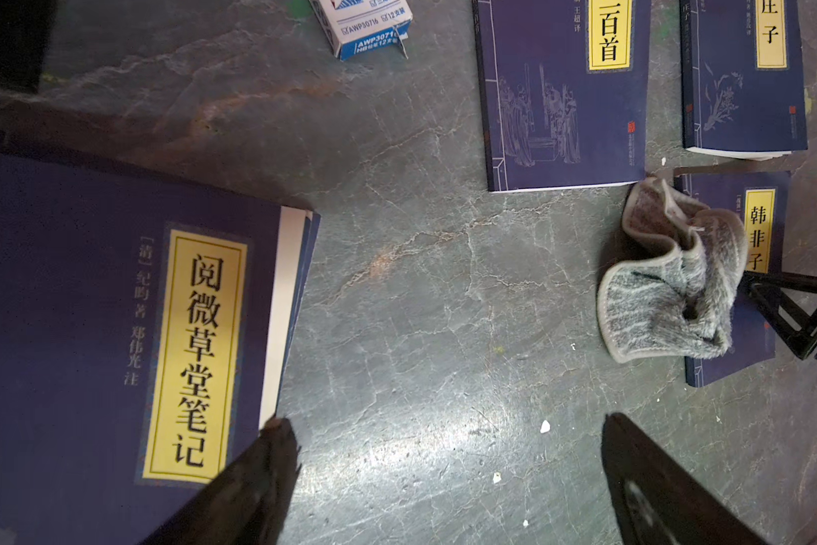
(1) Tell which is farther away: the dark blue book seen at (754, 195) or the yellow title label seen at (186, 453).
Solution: dark blue book
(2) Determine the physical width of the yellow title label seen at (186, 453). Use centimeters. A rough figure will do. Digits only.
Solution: 3
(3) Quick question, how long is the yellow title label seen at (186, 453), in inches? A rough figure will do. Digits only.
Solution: 4
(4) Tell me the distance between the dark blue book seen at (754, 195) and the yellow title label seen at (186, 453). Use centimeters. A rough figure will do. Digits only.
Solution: 48
